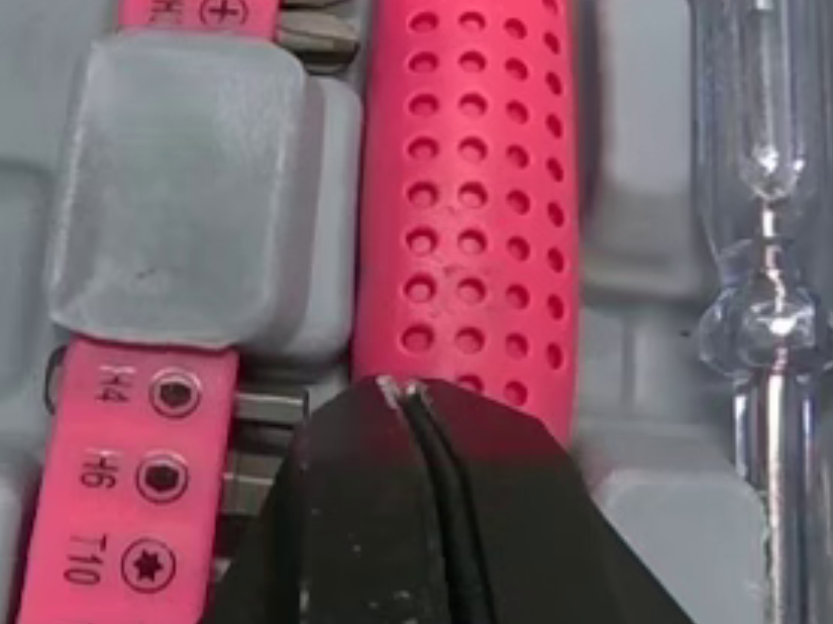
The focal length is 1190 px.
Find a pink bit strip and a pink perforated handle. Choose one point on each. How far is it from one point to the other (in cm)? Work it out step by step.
Pink bit strip: pixel (125, 592), depth ≈ 10.5 cm
Pink perforated handle: pixel (474, 43), depth ≈ 11.7 cm
Offset across the image ≈ 6.1 cm
Depth offset = 11.7 − 10.5 = 1.2 cm
Straight-line distance = √(offset across the image² + depth offset²) = √(6.1² + 1.2²) = 6.2 cm
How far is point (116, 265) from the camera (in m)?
0.11
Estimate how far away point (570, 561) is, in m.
0.07
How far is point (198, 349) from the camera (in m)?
0.11
